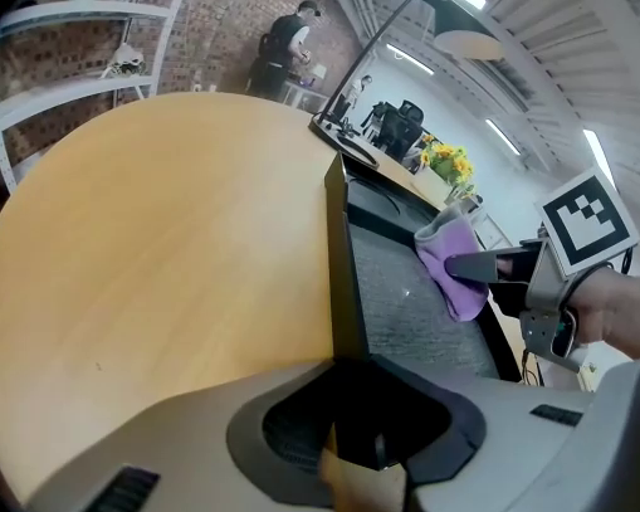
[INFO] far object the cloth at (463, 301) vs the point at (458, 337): cloth at (463, 301)
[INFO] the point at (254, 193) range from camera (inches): 7.5
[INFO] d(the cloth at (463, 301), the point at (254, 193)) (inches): 10.0
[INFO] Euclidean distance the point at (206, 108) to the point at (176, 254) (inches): 14.1
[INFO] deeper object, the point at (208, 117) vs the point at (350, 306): point at (208, 117)
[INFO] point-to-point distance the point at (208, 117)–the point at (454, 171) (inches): 22.5
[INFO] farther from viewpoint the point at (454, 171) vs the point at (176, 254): point at (454, 171)
